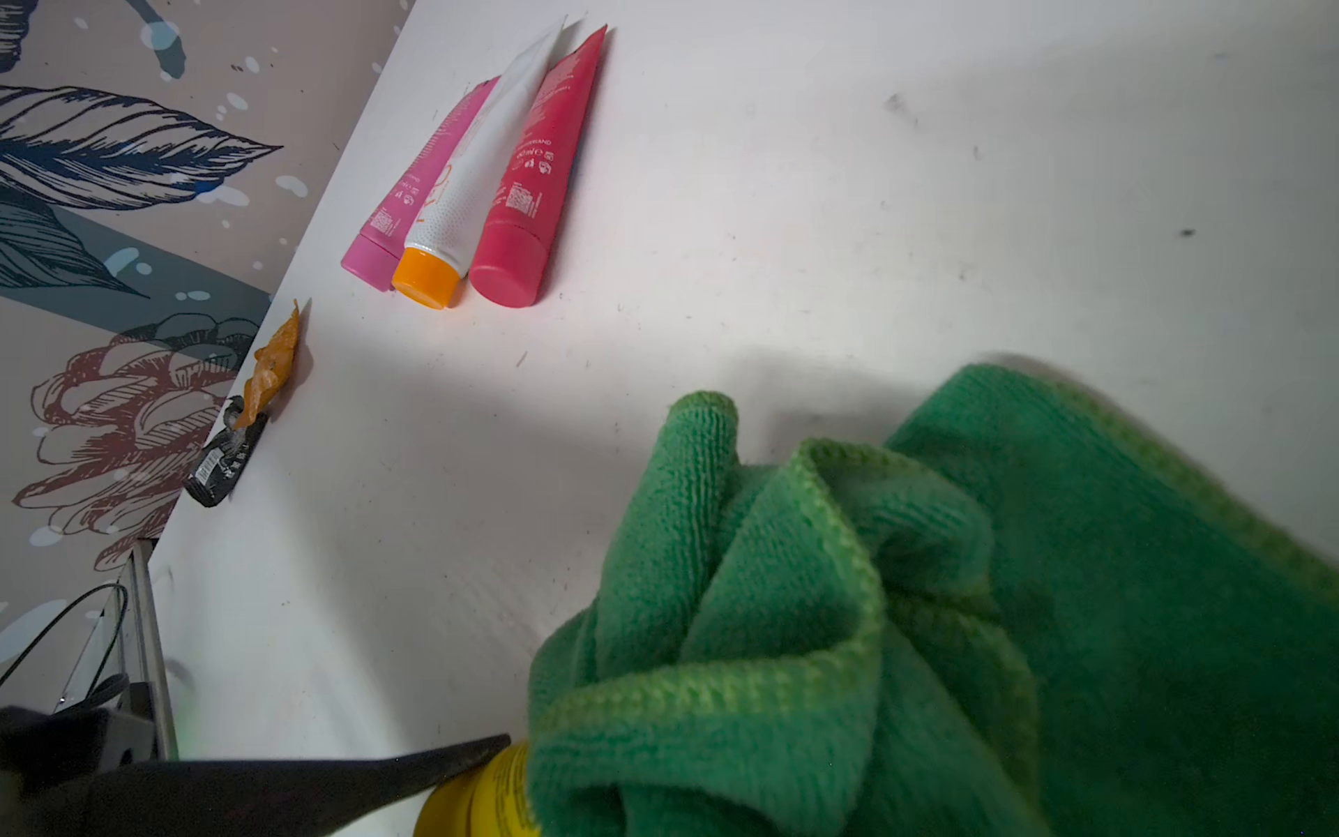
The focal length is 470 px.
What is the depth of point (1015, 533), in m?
0.077
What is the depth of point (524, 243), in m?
0.171
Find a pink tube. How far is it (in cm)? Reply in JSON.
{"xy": [509, 259], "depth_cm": 16.7}
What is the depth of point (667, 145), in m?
0.154
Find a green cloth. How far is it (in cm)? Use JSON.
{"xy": [1123, 612], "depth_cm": 6.8}
